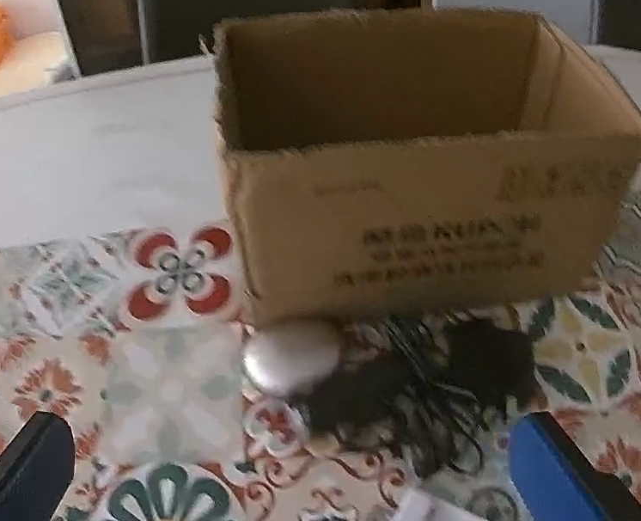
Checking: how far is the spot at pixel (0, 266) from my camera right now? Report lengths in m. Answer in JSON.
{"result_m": 0.40}

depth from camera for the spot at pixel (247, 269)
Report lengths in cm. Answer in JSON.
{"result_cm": 29}

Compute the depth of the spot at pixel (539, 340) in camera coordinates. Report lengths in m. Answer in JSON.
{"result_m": 0.34}

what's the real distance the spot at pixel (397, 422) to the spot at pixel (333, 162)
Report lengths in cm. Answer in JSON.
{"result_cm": 16}

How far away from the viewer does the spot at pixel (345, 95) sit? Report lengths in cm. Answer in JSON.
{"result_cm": 37}

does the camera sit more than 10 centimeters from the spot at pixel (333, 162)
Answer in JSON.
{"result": true}

